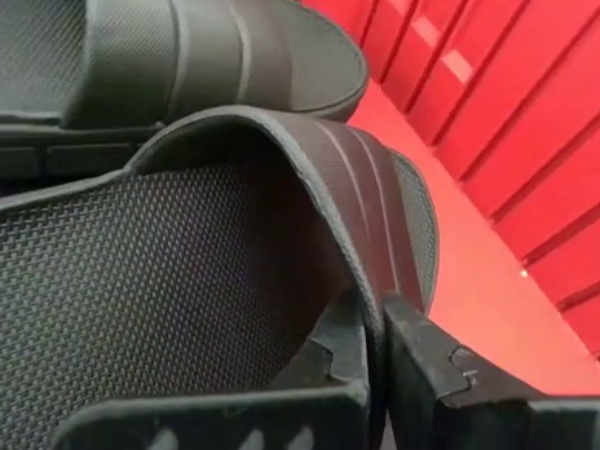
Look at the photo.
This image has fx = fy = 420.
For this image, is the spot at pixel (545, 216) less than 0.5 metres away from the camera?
yes

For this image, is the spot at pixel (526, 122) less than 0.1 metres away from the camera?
no

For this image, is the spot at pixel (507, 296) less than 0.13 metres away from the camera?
no

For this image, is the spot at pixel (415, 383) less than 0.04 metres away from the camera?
no

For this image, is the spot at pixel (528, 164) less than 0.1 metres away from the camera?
no

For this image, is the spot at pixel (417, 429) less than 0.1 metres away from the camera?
yes

